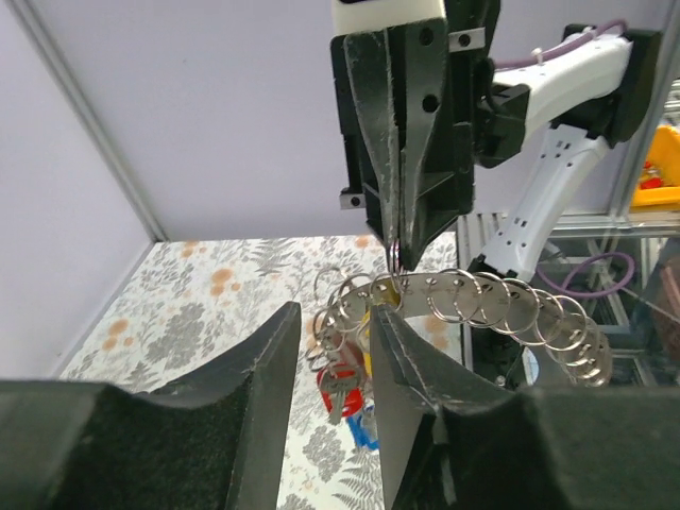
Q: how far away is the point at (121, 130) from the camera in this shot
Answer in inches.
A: 34.0 in
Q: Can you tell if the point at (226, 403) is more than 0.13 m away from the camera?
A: No
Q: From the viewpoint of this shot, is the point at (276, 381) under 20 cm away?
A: Yes
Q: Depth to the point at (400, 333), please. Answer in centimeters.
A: 11.0 cm
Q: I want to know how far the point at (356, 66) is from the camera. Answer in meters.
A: 0.201 m
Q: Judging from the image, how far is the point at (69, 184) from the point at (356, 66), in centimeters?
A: 82.1 cm
